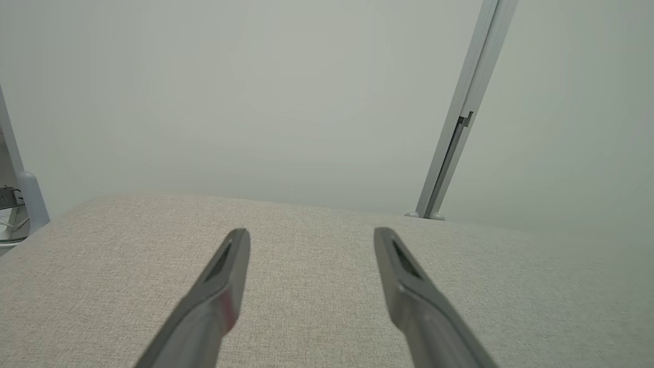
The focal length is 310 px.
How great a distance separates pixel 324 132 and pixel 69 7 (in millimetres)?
543

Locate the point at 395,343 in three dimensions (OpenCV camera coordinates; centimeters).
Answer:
(5.8, 13.4, 26.1)

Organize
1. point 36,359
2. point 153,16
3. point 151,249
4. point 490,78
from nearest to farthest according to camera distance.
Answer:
1. point 36,359
2. point 151,249
3. point 153,16
4. point 490,78

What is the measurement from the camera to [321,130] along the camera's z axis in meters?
0.702

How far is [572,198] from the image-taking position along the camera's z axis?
819 mm

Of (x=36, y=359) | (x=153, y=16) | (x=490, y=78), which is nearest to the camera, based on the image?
(x=36, y=359)

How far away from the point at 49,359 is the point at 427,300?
28.2 cm

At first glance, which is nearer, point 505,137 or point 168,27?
point 168,27

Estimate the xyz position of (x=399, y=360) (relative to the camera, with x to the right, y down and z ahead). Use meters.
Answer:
(0.058, 0.141, 0.246)

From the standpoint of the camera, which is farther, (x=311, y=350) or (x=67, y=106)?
(x=67, y=106)

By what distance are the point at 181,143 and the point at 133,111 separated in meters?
0.116

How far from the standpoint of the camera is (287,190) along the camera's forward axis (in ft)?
2.489

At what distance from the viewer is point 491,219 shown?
0.835m

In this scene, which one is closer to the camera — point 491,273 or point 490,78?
point 491,273

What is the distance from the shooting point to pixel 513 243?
463mm

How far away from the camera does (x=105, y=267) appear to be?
304 mm

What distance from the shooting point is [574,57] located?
2.193 feet

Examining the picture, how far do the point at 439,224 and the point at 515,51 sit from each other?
0.439m

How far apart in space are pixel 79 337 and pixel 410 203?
69.8 cm

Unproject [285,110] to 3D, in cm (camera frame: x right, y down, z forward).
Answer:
(-8.8, -15.6, 67.9)

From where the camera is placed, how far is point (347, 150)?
0.726 meters

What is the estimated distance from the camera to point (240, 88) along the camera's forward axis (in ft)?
2.141

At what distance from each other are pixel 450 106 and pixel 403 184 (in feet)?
0.663
